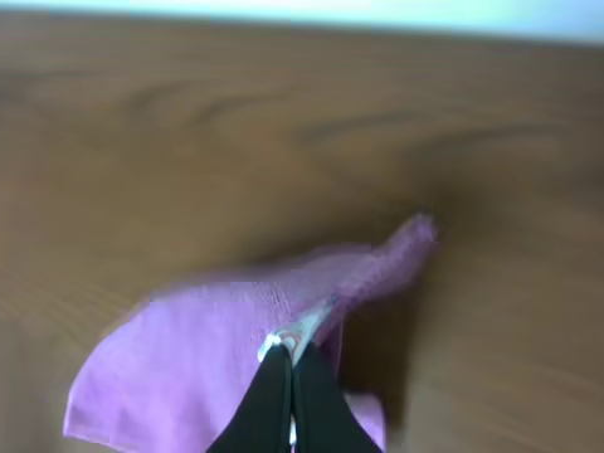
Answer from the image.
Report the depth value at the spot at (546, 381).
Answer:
0.264 m from the camera.
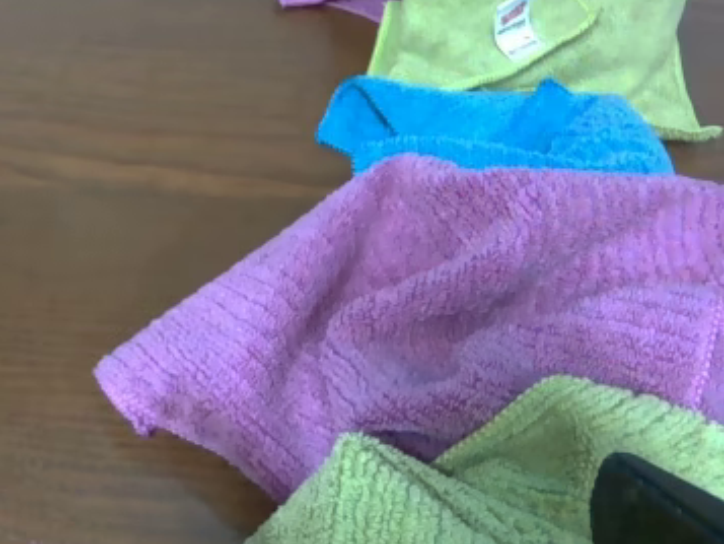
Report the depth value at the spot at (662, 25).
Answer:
0.399 m from the camera.
